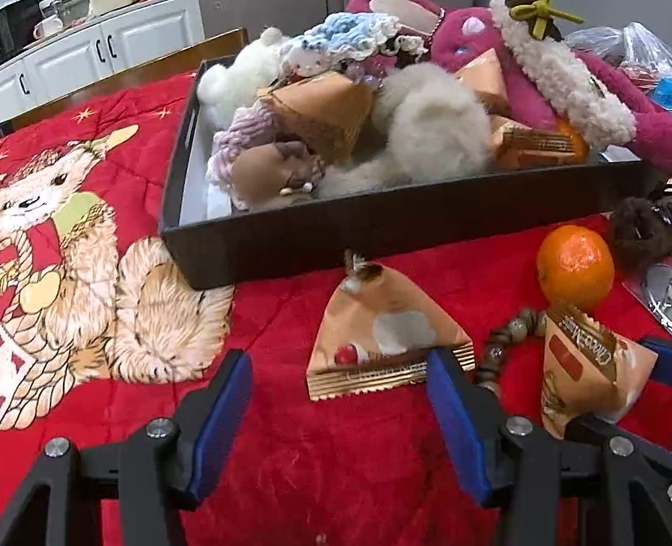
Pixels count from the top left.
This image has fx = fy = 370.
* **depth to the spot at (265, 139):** 7 inches
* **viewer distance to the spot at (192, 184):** 7 inches
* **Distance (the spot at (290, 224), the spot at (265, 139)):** 2 inches
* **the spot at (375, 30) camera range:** 6 inches
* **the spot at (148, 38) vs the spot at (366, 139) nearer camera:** the spot at (366, 139)
